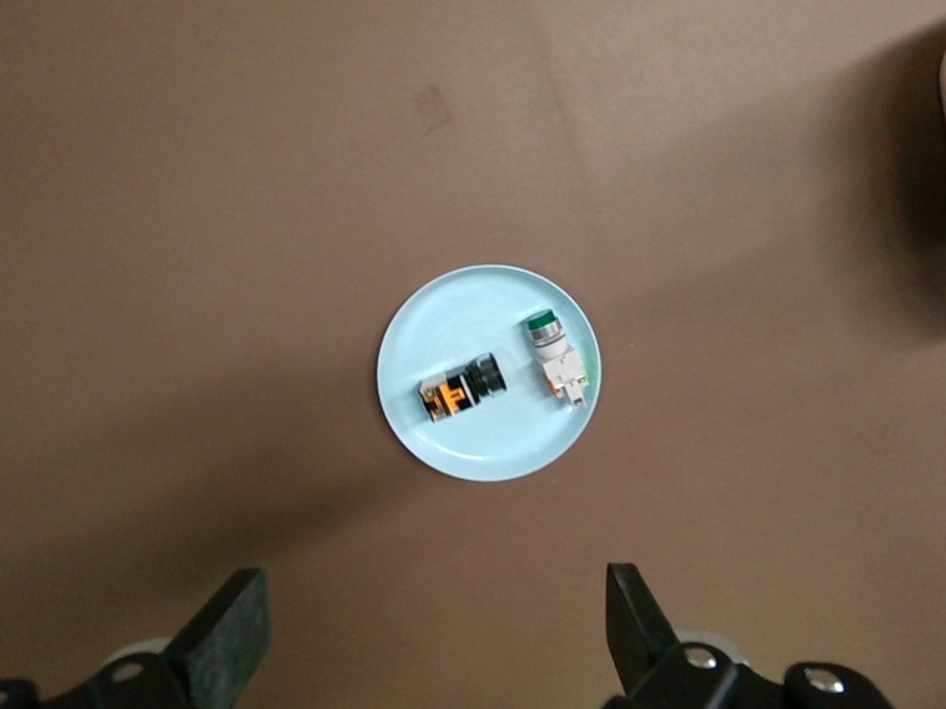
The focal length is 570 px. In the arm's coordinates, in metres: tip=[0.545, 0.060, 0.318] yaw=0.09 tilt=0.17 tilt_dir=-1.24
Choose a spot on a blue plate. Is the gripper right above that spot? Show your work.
Blue plate: at (467, 313)
Going straight down, the gripper lands at: (449, 339)
Gap right in the image ≈ 0.016 m
Gap up in the image ≈ 0.022 m
Image right, in the arm's axes = (cos(yaw), sin(yaw)) = (cos(0.09), sin(0.09)) = (0.996, 0.090)
Image up, in the arm's axes = (-sin(yaw), cos(yaw)) = (-0.090, 0.996)
Move = gap right × image right + gap up × image up = 0.016 × (0.996, 0.090) + 0.022 × (-0.090, 0.996) = (0.014, 0.023) m
New position = tip + move = (0.545, 0.060) + (0.014, 0.023) = (0.559, 0.083) m
Length of the move = √(0.014² + 0.023²) = 0.027 m
Lined up (within 0.02 m)? 0.027 ≥ 0.02, so no
